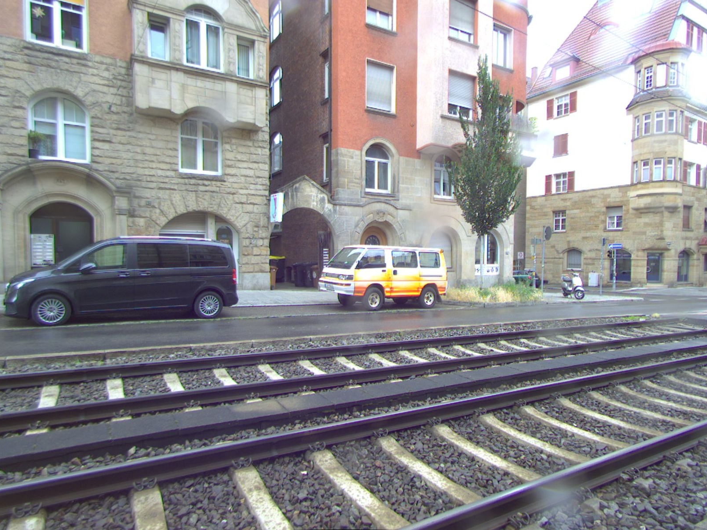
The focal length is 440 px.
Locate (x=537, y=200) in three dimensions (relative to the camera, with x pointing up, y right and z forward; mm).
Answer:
(5703, 16936, 40434)

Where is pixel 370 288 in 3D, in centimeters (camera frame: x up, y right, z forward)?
(-68, 51, 1329)

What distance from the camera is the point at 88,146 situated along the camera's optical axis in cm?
1327

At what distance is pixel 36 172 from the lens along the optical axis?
12554mm

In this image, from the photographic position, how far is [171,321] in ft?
32.1

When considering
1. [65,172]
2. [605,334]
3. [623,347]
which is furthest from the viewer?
[65,172]

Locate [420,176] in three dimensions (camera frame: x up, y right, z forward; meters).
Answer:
(3.93, 3.09, 20.18)

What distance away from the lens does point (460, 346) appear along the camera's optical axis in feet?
27.1

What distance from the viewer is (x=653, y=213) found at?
32274mm

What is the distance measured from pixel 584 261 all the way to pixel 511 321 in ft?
99.7

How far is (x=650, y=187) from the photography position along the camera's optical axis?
32.1m

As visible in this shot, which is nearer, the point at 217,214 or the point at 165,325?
the point at 165,325

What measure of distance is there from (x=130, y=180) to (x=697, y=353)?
49.5 feet

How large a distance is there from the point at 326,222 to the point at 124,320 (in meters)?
9.78

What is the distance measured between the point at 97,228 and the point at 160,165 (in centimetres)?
274

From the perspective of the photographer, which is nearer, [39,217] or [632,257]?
[39,217]

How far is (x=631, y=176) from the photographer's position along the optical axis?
33608mm

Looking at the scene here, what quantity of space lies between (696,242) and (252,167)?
36389mm

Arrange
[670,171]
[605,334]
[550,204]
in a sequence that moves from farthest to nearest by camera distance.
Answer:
1. [550,204]
2. [670,171]
3. [605,334]

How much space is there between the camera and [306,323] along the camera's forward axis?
9865 mm

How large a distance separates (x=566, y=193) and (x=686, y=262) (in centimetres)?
1030

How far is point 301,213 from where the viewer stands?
20.7 meters

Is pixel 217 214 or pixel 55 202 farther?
pixel 217 214
